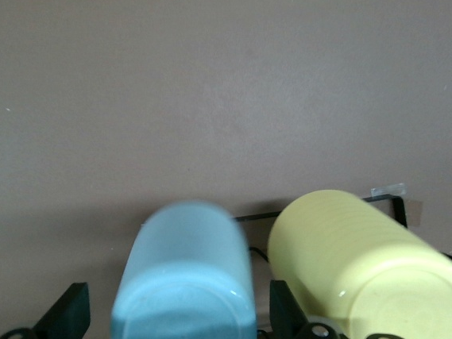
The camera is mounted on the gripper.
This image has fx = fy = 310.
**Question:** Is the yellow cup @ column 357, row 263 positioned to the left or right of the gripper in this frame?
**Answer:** right

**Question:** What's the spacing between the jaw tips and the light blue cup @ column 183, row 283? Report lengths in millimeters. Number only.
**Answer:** 40

